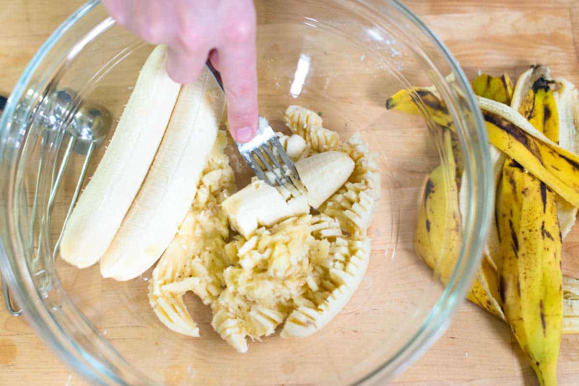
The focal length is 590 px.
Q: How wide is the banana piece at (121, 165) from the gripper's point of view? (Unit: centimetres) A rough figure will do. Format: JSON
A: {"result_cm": 3}
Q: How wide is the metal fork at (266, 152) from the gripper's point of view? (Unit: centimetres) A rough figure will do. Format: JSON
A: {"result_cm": 3}
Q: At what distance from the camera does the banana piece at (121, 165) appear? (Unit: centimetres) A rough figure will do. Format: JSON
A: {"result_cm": 39}
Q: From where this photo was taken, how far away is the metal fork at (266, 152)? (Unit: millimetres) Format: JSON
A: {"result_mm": 411}
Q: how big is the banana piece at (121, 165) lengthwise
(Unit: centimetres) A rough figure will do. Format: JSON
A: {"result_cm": 15}
